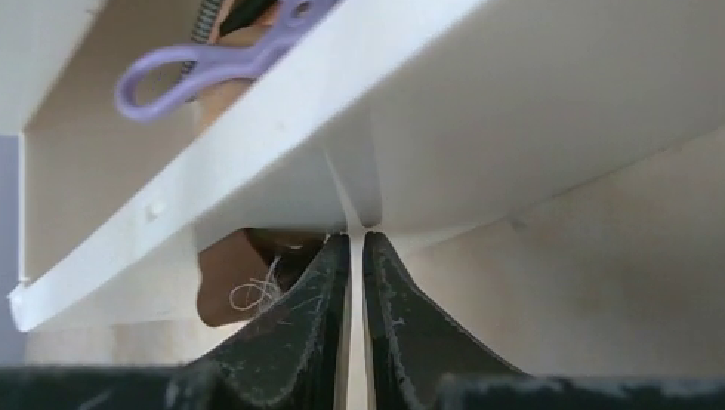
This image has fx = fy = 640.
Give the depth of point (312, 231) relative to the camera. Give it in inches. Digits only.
5.2
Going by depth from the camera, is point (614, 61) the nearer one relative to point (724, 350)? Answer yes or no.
yes
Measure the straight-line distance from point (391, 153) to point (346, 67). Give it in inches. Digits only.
0.9
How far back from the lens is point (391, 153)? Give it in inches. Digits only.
3.9
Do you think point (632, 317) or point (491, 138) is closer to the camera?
point (491, 138)
